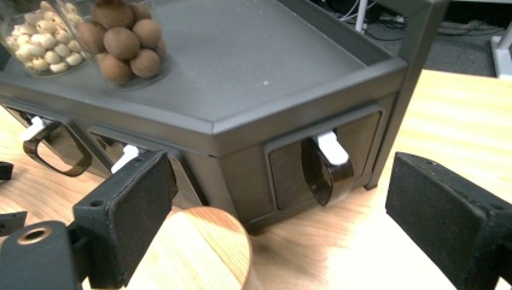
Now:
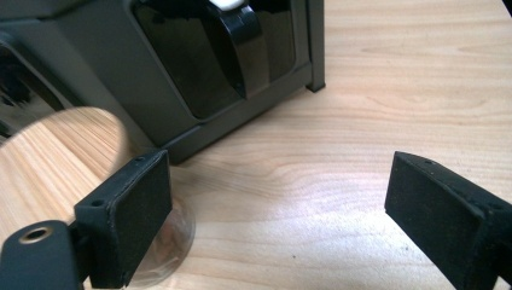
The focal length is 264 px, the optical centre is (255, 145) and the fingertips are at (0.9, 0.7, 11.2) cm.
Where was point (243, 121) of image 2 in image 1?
[308, 208]
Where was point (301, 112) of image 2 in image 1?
[354, 207]
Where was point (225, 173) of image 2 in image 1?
[286, 250]
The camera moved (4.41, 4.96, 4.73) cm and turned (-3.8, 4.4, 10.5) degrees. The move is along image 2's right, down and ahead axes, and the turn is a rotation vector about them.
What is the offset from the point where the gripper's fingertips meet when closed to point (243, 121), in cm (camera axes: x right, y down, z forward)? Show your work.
Match in image 1: (308, 208)
Lens distortion: small
With the camera's turn undone = (308, 208) rotated by (3.8, -4.4, -10.5) degrees = (295, 181)
Parallax in y = 181 - 121 = 60 px
Pixels from centre = 181 - 145 = 36 px
Depth = (focal length * move down - pixels from centre * move ahead) / parallax = (264 * 4.96 - 36 * 4.73) / 60 = (1309.44 - 170.28) / 60 = 1139.16 / 60 = 19.0 cm
Right of the camera = (x - centre x) * depth / focal length = (243 - 255) * 19.0 / 264 = -0.9 cm
Down from the camera = (y - centre y) * depth / focal length = (121 - 145) * 19.0 / 264 = -1.7 cm
From the fingertips = (right, down, depth) - fingertips = (-0.9, -1.7, 19.0) - (0.9, 0.7, 11.2) = (-1.8, -2.4, 7.8) cm
Would closing now pinch that exact spot? no
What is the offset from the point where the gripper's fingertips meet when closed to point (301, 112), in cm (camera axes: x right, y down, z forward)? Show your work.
Match in image 1: (354, 207)
Lens distortion: small
With the camera's turn undone = (354, 207) rotated by (3.8, -4.4, -10.5) degrees = (338, 171)
Parallax in y = 171 - 112 = 59 px
Pixels from centre = 171 - 145 = 26 px
Depth = (focal length * move down - pixels from centre * move ahead) / parallax = (264 * 4.96 - 26 * 4.73) / 59 = (1309.44 - 122.98) / 59 = 1186.46 / 59 = 20.1 cm
Right of the camera = (x - centre x) * depth / focal length = (301 - 255) * 20.1 / 264 = 3.5 cm
Down from the camera = (y - centre y) * depth / focal length = (112 - 145) * 20.1 / 264 = -2.5 cm
From the fingertips = (right, down, depth) - fingertips = (3.5, -2.5, 20.1) - (0.9, 0.7, 11.2) = (2.6, -3.2, 8.9) cm
Would closing now pinch that exact spot? no
